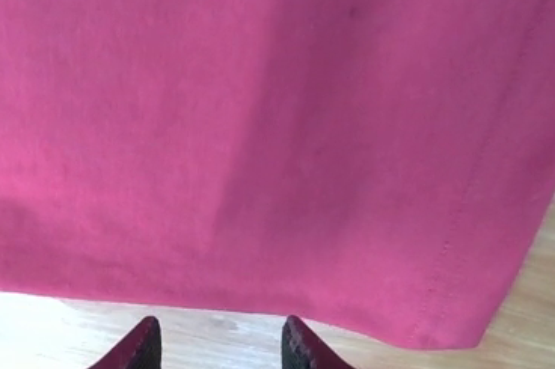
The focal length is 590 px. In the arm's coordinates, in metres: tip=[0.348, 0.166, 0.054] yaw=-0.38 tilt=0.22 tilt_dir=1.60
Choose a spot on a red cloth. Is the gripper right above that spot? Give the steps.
Red cloth: at (303, 101)
Spot straight below the gripper: (232, 244)
Gap right in the image ≈ 0.018 m
Gap up in the image ≈ 0.047 m
Image right, in the arm's axes = (cos(yaw), sin(yaw)) = (cos(-0.38), sin(-0.38)) = (0.929, -0.371)
Image up, in the arm's axes = (-sin(yaw), cos(yaw)) = (0.371, 0.929)
Move = gap right * image right + gap up * image up = 0.018 * (0.929, -0.371) + 0.047 * (0.371, 0.929) = (0.034, 0.037) m
Goal = tip + move = (0.348, 0.166) + (0.034, 0.037) = (0.382, 0.203) m
Distance to move = sqrt(0.034^2 + 0.037^2) = 0.050 m
Lined up (within 0.02 m)? 0.050 >= 0.02, so no
